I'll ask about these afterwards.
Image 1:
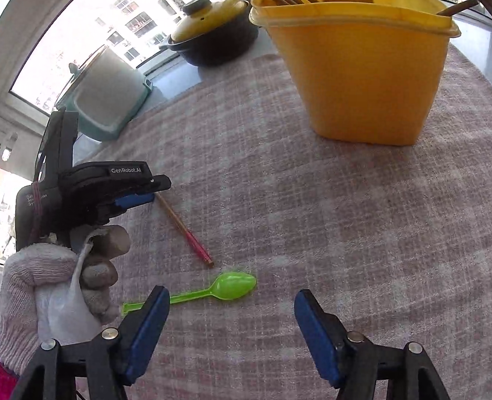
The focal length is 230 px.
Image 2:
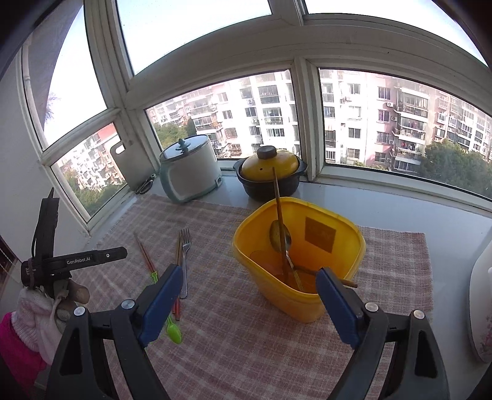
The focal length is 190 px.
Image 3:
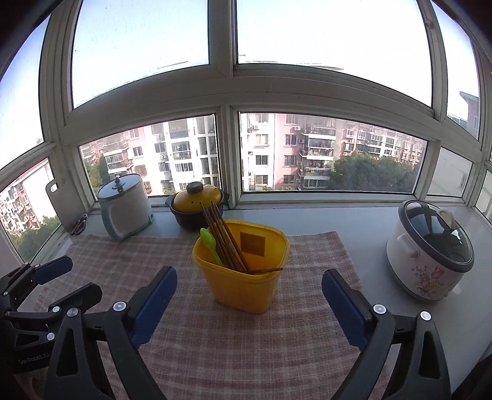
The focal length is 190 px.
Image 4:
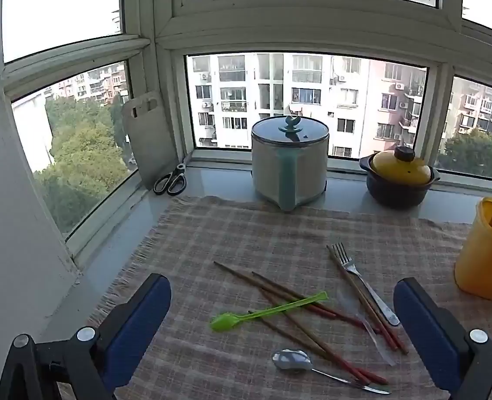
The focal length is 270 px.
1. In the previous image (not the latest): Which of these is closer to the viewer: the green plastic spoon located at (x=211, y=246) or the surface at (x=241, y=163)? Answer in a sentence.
Looking at the green plastic spoon located at (x=211, y=246) and the surface at (x=241, y=163), the camera sits closer to the green plastic spoon located at (x=211, y=246).
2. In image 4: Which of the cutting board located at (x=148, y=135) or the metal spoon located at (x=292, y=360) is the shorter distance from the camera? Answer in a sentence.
Between the cutting board located at (x=148, y=135) and the metal spoon located at (x=292, y=360), the one closer to the camera is the metal spoon.
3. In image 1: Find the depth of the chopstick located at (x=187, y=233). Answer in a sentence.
In camera coordinates, the chopstick located at (x=187, y=233) has a depth of 229 mm.
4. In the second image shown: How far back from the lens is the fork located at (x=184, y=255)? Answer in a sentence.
The depth of the fork located at (x=184, y=255) is 403 mm.
